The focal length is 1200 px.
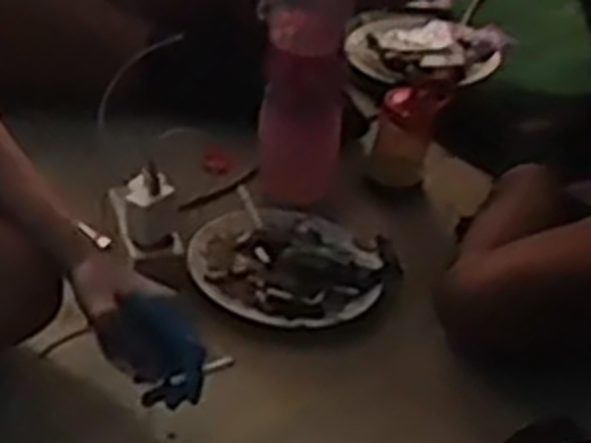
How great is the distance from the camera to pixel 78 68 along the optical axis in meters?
1.484

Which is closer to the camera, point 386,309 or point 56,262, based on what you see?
point 56,262

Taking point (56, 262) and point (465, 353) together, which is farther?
point (465, 353)

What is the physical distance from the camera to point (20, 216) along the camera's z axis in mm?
1066

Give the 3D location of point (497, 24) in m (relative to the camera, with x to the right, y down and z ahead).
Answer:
(0.277, -0.271, 1.736)

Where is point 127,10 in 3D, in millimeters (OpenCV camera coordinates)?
(-208, -259, 1492)

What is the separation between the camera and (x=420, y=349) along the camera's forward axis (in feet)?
3.865

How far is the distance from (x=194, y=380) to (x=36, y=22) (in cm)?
64.8

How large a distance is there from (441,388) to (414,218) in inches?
10.82

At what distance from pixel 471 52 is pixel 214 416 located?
0.777 m

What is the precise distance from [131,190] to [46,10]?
0.356 m

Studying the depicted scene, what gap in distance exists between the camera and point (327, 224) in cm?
130.7

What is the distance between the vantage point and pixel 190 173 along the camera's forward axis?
1.419 metres

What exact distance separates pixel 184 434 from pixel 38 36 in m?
0.631

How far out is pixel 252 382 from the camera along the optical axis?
111.8 cm

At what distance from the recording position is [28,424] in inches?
40.21

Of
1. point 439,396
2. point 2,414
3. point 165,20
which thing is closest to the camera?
point 2,414

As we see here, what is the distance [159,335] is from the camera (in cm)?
99.5

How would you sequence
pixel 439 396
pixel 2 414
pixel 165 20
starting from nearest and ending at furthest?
pixel 2 414
pixel 439 396
pixel 165 20

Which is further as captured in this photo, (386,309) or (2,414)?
(386,309)

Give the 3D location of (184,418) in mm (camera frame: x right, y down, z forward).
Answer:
(-98, 175, 1056)

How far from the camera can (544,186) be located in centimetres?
122.2

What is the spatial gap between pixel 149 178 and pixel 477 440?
406 mm
